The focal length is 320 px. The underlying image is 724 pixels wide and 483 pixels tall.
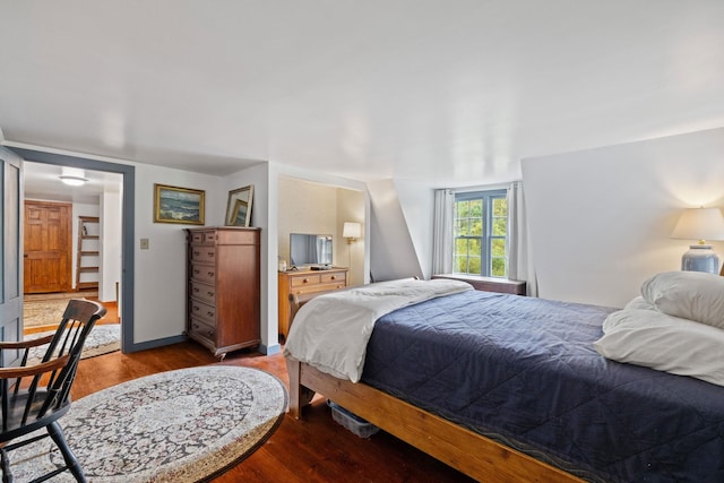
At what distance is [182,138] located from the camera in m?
2.77

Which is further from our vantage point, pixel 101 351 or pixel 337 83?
pixel 101 351

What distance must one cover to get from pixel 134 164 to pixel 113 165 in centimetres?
19

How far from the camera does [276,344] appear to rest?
3.67 meters

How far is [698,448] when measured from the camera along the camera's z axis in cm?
98

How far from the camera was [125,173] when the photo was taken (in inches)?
141

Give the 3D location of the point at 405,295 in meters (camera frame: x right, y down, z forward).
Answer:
(0.33, 0.41, 2.36)

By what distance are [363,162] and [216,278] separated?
2.08 meters

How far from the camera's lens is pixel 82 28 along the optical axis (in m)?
1.31

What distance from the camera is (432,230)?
5426 mm

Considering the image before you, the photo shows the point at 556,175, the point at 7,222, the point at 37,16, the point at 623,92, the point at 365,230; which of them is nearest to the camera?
the point at 37,16

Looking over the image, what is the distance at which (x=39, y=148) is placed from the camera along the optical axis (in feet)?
9.96

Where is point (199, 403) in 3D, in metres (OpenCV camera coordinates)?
(-1.25, 1.24, 2.42)

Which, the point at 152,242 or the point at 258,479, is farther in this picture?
the point at 152,242

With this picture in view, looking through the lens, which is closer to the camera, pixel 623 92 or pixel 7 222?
pixel 623 92

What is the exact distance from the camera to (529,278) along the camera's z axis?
445 centimetres

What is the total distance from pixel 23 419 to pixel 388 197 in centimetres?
418

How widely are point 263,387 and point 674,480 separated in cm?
258

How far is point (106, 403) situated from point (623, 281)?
4732mm

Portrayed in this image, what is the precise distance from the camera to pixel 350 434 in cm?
211

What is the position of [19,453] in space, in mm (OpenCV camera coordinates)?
(-1990, 1230, 1835)

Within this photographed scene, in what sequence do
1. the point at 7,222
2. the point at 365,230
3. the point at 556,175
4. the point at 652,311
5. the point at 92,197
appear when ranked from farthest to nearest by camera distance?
the point at 92,197, the point at 365,230, the point at 556,175, the point at 7,222, the point at 652,311

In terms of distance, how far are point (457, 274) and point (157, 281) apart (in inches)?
172
